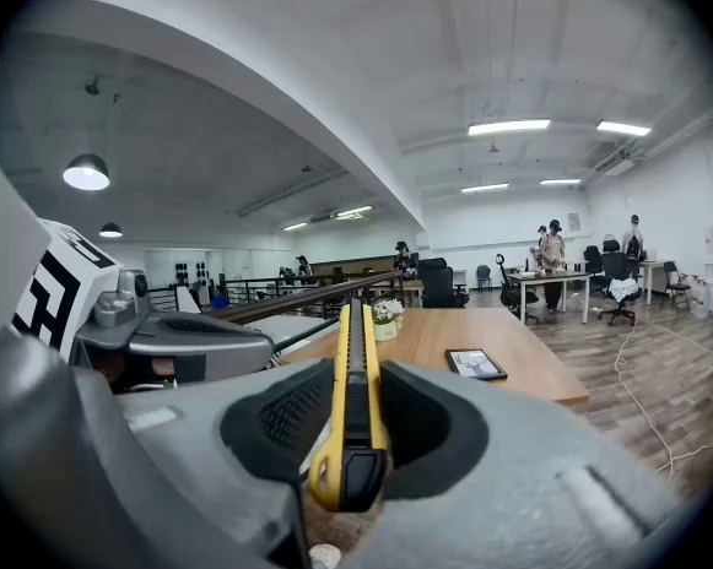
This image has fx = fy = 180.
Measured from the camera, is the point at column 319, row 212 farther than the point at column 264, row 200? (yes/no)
Yes.
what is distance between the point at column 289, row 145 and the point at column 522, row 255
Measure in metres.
6.95 m.
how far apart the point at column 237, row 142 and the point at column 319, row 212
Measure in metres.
4.05 m.
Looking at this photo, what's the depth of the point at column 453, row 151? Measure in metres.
3.28 m.
